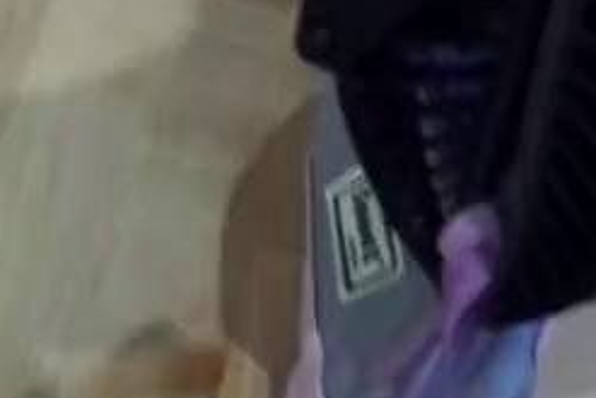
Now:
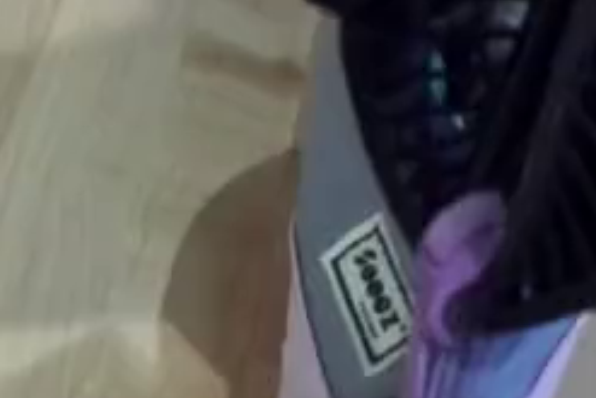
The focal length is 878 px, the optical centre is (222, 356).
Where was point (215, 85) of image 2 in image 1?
[220, 6]
